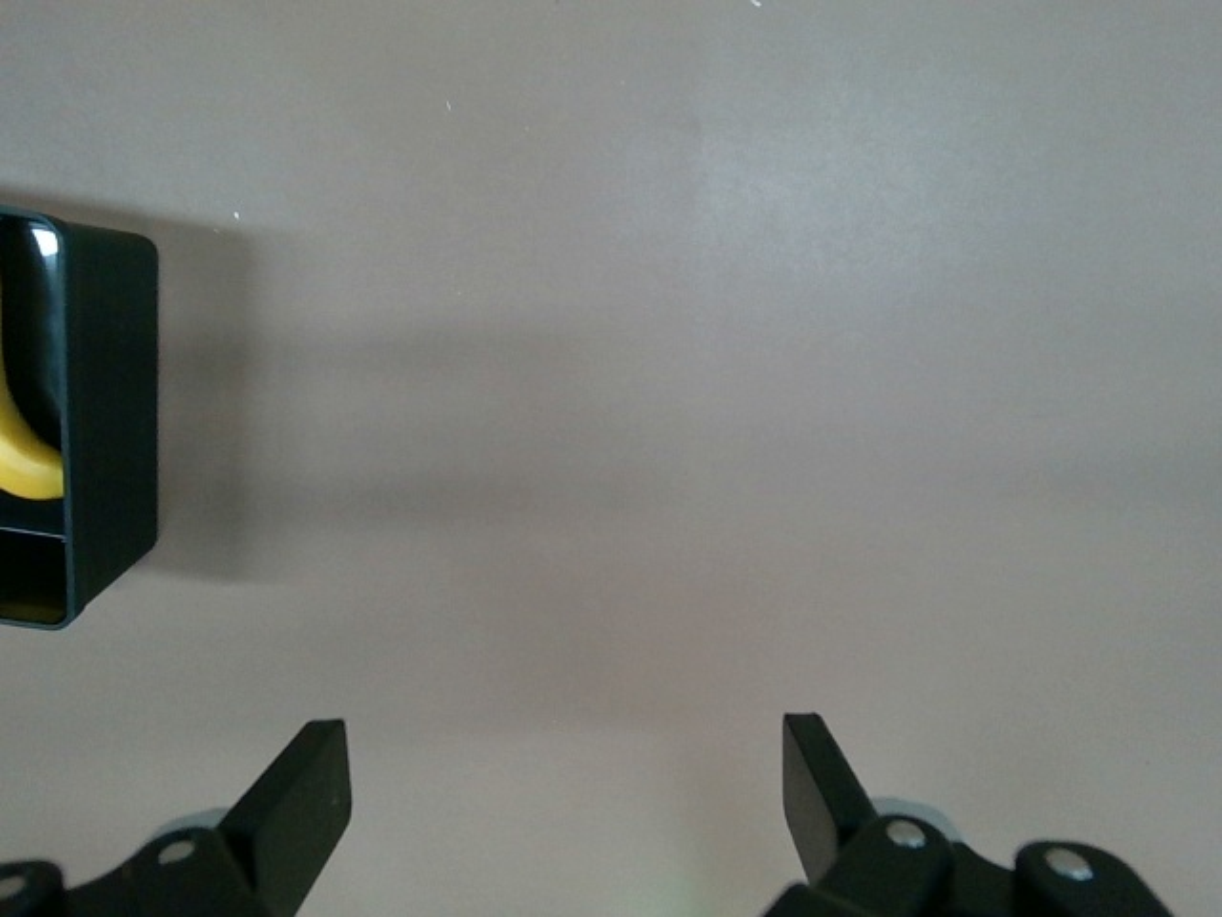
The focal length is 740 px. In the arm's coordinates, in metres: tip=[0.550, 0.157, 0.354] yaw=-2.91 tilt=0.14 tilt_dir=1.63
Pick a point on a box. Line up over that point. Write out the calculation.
Box: at (105, 423)
Spot straight below the gripper: (606, 419)
Error right in the image: about -0.300 m
Error up in the image: about 0.015 m
Image right, in the arm's axes = (cos(yaw), sin(yaw)) = (cos(-2.91), sin(-2.91)) = (-0.973, -0.230)
Image up, in the arm's axes = (-sin(yaw), cos(yaw)) = (0.230, -0.973)
Move = error right * image right + error up * image up = -0.300 * (-0.973, -0.230) + 0.015 * (0.230, -0.973) = (0.295, 0.054) m
New position = tip + move = (0.550, 0.157) + (0.295, 0.054) = (0.845, 0.211) m
Length of the move = sqrt(0.295^2 + 0.054^2) = 0.300 m
Lined up already (within 0.02 m)? 0.300 >= 0.02, so no
